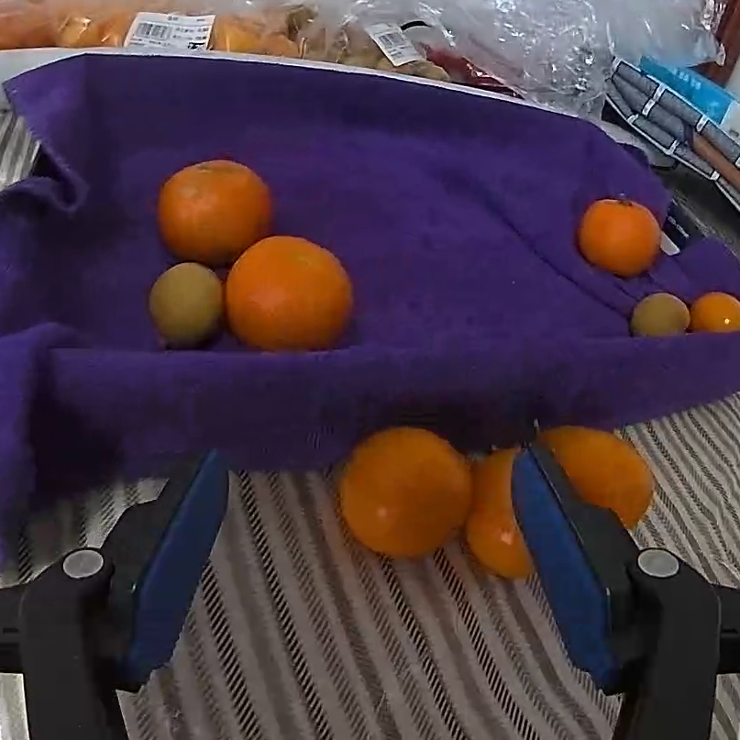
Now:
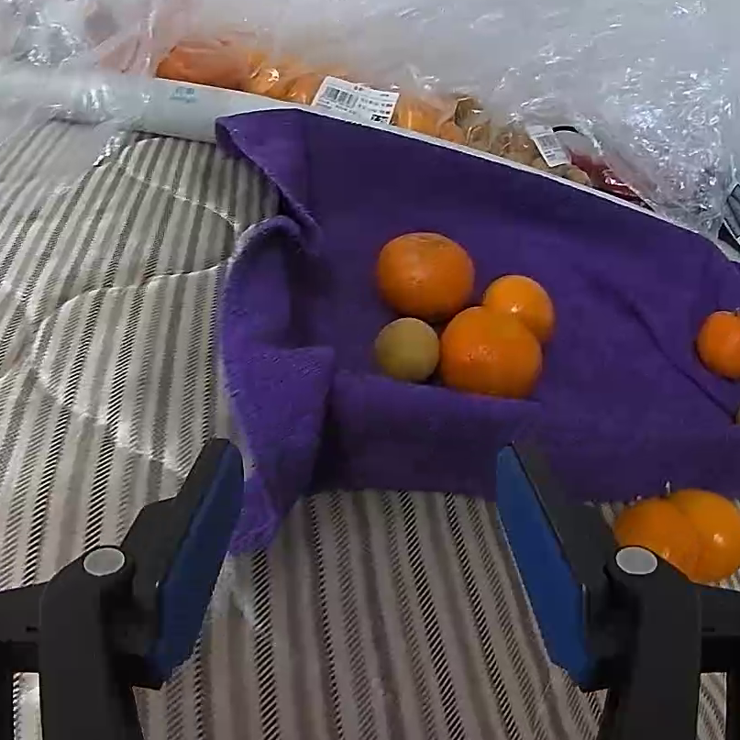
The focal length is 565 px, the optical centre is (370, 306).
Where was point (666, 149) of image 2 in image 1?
[532, 30]
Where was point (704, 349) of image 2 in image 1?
[587, 244]
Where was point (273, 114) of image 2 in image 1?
[59, 64]
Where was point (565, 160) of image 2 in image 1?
[416, 56]
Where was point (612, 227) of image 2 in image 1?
[468, 123]
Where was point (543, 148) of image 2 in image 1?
[386, 47]
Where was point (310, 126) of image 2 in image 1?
[96, 68]
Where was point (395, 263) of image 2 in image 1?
[174, 202]
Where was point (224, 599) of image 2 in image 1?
out of view
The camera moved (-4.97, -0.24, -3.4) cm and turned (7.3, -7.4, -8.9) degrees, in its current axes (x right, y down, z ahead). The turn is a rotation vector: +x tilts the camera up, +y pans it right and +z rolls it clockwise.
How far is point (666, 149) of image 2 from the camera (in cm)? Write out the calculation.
In image 1: (532, 30)
Lens distortion: too large to triangulate
Estimated depth ≈ 41.2 cm
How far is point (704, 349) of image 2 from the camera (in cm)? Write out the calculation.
In image 1: (587, 244)
Lens distortion: too large to triangulate
Estimated depth ≈ 28.0 cm
